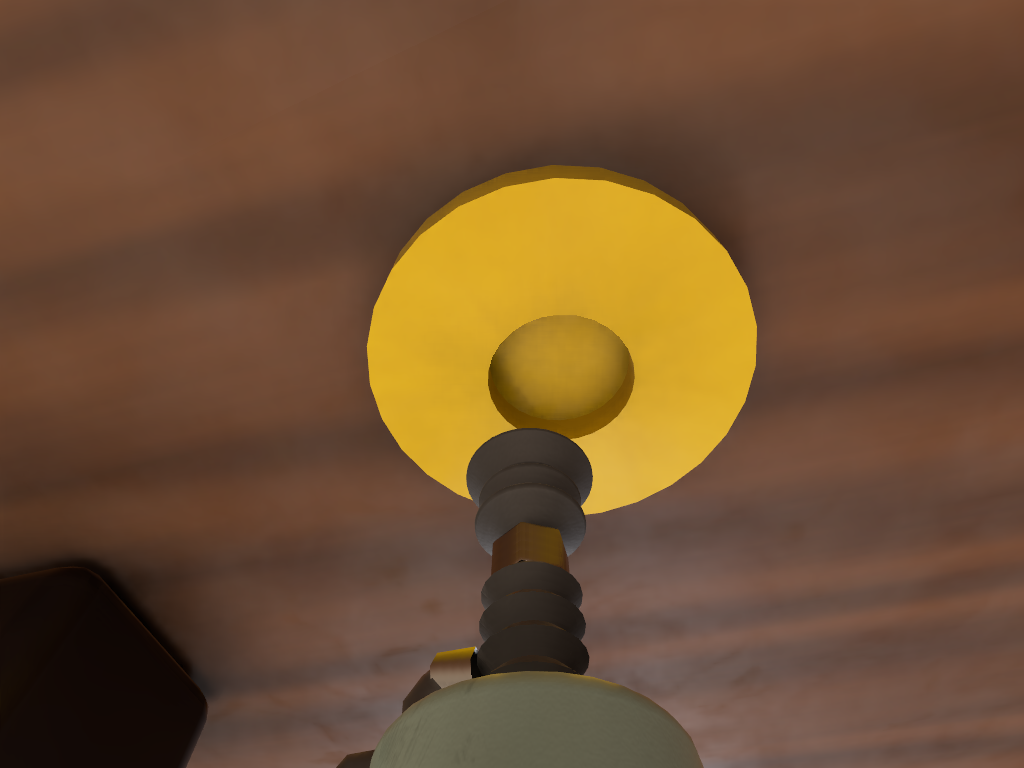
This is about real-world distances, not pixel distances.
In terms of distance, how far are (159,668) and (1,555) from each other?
64 millimetres

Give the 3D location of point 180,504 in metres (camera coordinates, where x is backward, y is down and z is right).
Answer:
(-0.196, 0.038, -0.104)

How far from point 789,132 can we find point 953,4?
0.04 m

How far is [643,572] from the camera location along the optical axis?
0.688ft

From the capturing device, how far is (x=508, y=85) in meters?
0.13

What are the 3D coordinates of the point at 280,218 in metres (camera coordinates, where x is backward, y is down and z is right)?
(-0.148, -0.039, -0.055)

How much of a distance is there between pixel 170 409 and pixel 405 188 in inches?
3.75

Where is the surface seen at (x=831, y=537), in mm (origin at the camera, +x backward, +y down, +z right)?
(-200, 49, 102)

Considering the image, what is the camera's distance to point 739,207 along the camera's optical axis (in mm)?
145

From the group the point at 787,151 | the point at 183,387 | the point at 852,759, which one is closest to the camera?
the point at 787,151

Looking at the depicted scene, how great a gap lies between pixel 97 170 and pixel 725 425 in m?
0.16

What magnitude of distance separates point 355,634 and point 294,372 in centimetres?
11.1

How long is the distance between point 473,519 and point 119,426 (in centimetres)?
10.7

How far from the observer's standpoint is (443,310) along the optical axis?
145 mm

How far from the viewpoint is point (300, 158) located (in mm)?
141

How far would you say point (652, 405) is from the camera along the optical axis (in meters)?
0.16

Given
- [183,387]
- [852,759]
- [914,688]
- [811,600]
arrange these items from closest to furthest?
1. [183,387]
2. [811,600]
3. [914,688]
4. [852,759]

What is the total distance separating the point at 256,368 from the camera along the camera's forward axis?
169 mm

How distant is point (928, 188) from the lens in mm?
142

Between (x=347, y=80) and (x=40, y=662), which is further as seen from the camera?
(x=40, y=662)

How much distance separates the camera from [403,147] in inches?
5.47

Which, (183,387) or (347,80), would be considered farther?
(183,387)

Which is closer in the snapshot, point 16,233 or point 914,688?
point 16,233
